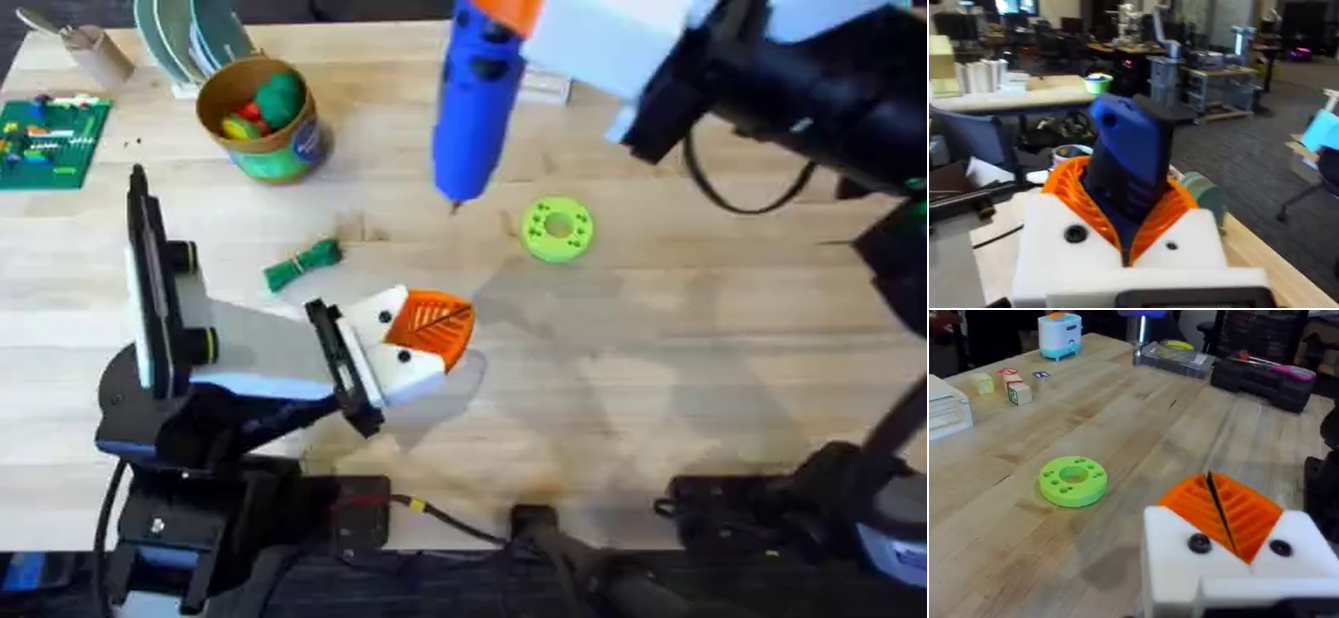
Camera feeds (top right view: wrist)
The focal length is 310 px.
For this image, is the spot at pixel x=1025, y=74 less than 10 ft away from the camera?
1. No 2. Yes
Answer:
2
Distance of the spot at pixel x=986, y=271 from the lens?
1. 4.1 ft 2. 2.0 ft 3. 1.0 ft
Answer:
2
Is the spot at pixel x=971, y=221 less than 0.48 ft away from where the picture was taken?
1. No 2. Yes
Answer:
1
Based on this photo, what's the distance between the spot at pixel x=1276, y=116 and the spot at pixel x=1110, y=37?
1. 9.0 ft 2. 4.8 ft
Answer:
1
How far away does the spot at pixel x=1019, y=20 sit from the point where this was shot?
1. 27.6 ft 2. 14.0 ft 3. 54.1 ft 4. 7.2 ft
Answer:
2
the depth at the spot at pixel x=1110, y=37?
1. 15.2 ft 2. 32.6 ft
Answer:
1
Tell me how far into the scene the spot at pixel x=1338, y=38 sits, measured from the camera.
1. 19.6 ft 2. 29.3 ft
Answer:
1
